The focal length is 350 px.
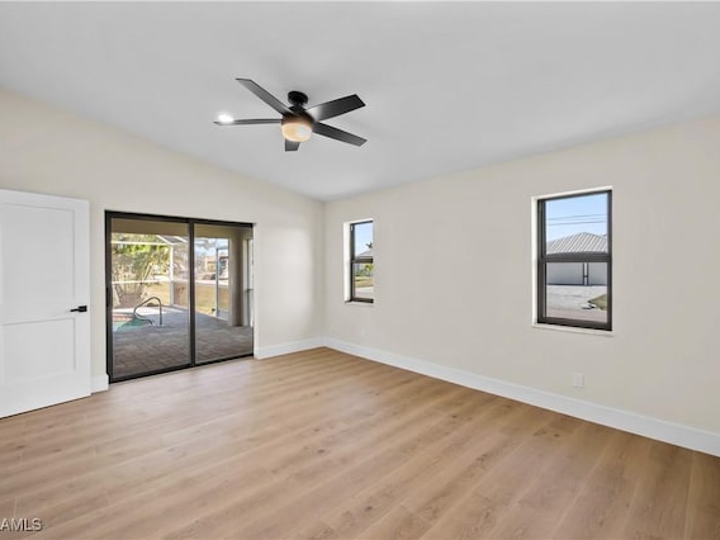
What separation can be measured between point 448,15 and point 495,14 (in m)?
0.25

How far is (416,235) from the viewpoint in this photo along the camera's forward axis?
186 inches

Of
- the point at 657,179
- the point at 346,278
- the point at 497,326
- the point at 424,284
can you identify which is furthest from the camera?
the point at 346,278

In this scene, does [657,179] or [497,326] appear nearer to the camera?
[657,179]

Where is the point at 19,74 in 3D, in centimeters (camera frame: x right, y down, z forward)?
(-308, -177, 319)

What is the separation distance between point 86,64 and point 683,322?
17.4 feet

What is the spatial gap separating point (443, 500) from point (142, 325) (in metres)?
4.75

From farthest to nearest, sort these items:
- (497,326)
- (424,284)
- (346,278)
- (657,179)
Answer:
1. (346,278)
2. (424,284)
3. (497,326)
4. (657,179)

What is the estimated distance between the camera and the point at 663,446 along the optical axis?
108 inches

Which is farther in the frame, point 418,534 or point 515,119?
point 515,119

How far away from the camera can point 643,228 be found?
2.93 m

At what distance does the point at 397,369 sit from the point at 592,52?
391 centimetres

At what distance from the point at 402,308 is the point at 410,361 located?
2.38 feet

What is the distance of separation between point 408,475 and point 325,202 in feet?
15.3

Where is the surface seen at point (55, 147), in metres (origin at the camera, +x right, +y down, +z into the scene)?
(-3.22, -1.29, 3.73)

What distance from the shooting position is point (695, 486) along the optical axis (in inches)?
89.2

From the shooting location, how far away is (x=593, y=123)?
9.48 ft

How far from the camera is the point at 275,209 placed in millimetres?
5551

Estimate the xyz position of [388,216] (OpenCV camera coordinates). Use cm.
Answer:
(41, -78, 509)

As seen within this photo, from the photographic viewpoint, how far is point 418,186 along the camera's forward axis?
467 cm

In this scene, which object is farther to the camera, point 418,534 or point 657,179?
point 657,179

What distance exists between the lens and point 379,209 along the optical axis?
17.1 ft

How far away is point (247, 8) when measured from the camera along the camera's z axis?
2157 millimetres
